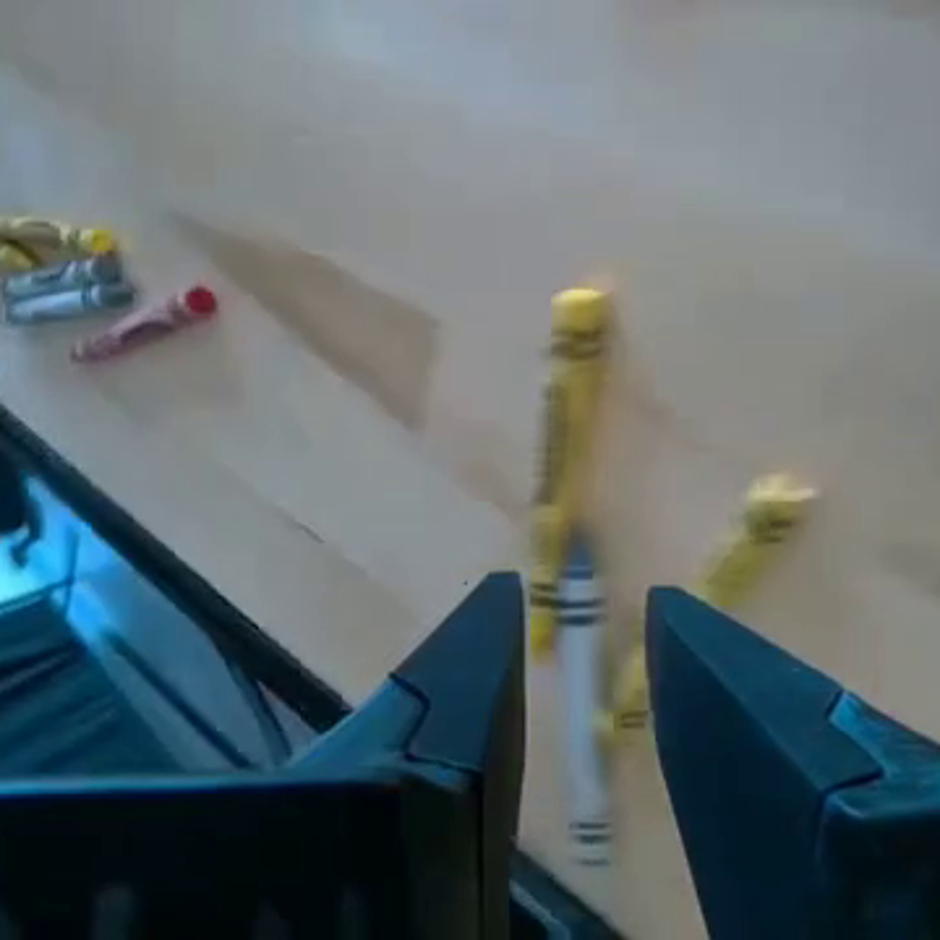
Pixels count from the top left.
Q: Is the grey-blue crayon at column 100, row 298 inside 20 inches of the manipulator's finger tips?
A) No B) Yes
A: B
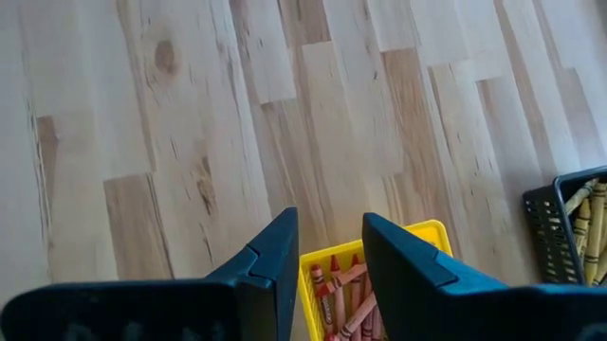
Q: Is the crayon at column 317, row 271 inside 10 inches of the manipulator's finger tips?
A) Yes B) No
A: A
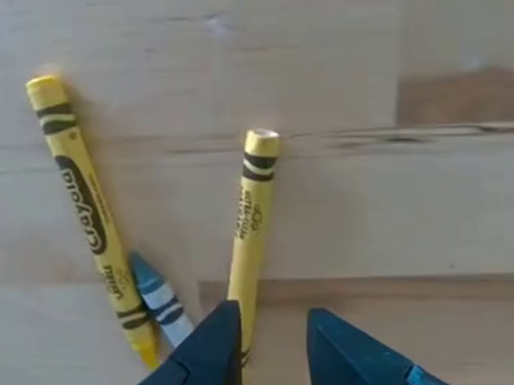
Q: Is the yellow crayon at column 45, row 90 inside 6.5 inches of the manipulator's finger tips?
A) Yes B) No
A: A
